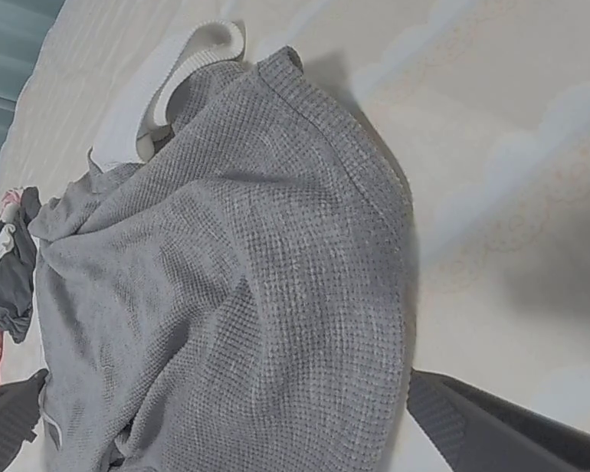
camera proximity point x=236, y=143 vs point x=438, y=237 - Point x=438, y=237.
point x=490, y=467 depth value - 69 mm.
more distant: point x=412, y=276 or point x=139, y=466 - Point x=139, y=466.
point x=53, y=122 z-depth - 691 mm.
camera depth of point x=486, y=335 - 141 mm.
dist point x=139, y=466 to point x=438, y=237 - 241 mm.
